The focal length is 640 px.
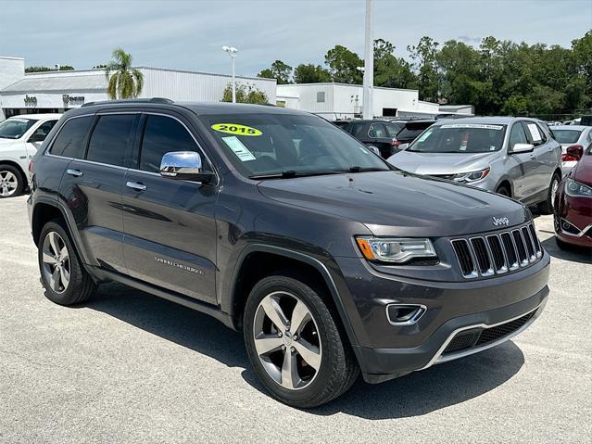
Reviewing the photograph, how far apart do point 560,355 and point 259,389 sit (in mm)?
2237

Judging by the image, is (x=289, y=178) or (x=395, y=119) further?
(x=395, y=119)

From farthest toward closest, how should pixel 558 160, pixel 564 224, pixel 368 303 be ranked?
pixel 558 160 → pixel 564 224 → pixel 368 303

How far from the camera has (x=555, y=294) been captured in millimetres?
6260

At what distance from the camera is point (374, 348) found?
3.36 metres

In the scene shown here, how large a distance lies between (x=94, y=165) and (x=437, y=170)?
5.06 metres

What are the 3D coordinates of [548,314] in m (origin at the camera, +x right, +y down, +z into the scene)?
(2.22, 0.81, 5.62)

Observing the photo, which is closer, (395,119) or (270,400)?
(270,400)

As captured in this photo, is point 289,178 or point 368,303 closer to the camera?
point 368,303

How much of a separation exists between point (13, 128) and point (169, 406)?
12.9 meters

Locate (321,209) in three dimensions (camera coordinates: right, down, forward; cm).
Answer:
(14, -7, 364)

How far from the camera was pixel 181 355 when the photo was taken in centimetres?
467

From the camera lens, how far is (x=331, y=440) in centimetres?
342

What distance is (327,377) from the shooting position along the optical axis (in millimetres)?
3535

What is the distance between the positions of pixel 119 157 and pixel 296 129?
1.46 meters

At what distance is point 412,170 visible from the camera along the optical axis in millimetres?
9001

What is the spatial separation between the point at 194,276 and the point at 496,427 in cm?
211

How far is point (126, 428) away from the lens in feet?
11.7

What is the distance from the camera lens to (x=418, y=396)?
399cm

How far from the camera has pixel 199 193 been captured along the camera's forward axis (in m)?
4.30

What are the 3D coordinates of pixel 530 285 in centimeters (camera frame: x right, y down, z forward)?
(140, 38, 383)

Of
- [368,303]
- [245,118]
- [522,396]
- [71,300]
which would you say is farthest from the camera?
[71,300]

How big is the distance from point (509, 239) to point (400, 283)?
922mm
